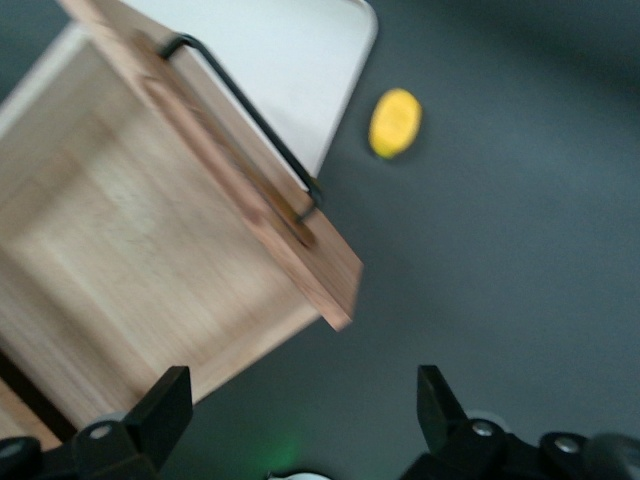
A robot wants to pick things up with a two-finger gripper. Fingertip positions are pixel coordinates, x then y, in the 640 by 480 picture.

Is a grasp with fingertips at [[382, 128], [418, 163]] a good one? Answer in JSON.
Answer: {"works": false, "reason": "finger_hits_object"}

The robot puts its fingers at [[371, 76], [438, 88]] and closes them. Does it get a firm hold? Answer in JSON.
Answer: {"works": false, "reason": "misses"}

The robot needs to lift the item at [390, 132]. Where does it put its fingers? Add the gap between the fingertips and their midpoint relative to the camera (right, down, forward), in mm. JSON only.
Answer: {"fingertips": [[369, 115], [419, 135]], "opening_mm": 72, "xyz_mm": [92, -152, 506]}

